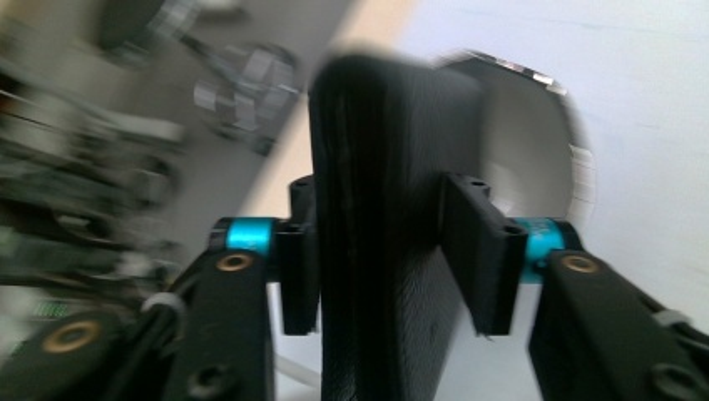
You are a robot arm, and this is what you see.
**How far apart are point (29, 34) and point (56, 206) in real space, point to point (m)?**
0.62m

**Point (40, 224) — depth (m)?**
1.17m

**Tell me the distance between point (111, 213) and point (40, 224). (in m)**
0.26m

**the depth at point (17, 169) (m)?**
1.16m

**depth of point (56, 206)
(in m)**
1.27m

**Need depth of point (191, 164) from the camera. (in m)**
1.37m

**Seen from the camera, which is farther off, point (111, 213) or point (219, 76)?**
point (111, 213)

